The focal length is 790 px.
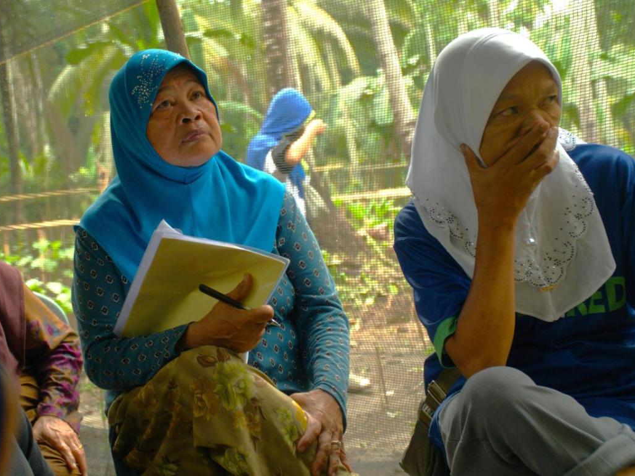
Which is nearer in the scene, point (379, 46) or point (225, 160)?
point (225, 160)

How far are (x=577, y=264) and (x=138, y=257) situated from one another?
3.72 feet

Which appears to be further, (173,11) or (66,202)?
(66,202)

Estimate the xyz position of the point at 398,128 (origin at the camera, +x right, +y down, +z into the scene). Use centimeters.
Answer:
(29, -40, 286)

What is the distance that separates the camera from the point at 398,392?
2929 millimetres

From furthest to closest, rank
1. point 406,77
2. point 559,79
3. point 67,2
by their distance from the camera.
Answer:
point 67,2
point 406,77
point 559,79

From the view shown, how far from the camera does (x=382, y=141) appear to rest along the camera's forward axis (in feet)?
9.44

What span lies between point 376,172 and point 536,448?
5.20 feet

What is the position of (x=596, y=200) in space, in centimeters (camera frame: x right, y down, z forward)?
(65, -9, 185)

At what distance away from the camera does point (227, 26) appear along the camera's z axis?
124 inches

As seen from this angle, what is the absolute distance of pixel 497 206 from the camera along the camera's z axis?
1767mm

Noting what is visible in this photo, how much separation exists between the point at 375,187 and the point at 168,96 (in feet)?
3.17

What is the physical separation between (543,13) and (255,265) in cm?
135

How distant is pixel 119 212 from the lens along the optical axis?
2.18m

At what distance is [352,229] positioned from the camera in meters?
3.01

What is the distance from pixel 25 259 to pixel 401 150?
2187 mm

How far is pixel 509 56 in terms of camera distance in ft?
5.83

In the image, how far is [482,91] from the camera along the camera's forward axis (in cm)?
180

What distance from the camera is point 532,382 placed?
1550 millimetres

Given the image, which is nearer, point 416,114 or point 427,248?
point 427,248

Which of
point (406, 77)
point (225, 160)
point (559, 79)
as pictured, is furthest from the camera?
point (406, 77)

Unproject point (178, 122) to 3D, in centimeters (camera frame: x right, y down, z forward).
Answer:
(-40, -33, 225)

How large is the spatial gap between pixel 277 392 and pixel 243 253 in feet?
1.08
